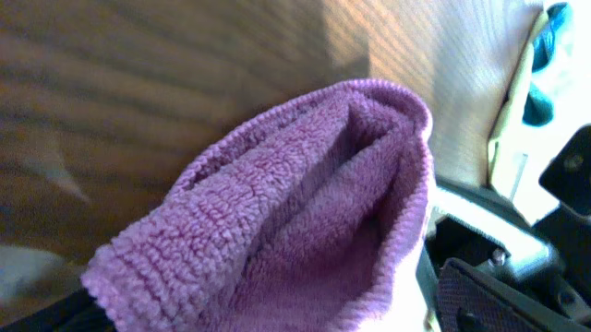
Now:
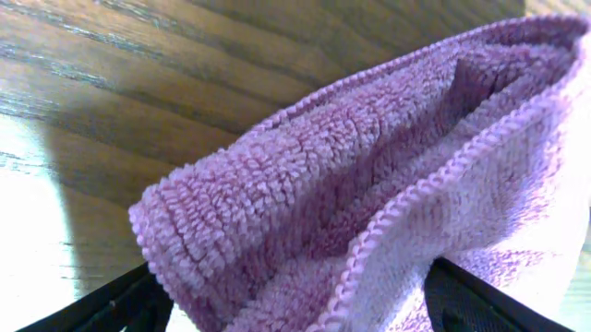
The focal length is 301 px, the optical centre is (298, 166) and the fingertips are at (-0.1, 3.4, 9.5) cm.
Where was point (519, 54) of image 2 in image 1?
[386, 116]
